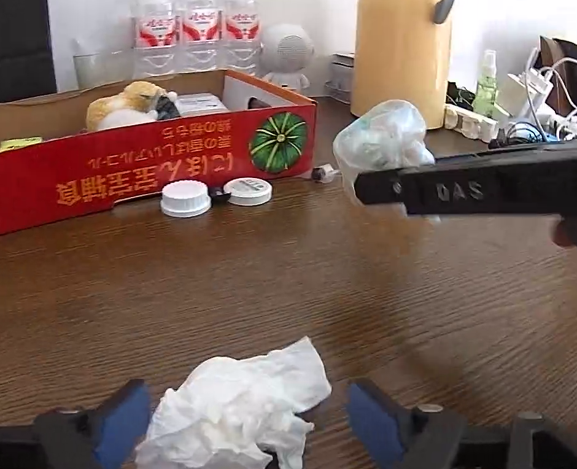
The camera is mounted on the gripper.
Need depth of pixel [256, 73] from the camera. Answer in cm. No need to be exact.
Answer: approximately 67 cm
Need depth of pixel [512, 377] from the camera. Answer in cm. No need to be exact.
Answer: approximately 22 cm
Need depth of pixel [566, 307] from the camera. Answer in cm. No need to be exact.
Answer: approximately 27 cm
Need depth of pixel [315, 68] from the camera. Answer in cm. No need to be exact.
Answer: approximately 75 cm
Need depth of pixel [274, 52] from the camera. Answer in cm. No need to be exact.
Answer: approximately 64 cm
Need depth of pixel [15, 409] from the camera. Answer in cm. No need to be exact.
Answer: approximately 18 cm
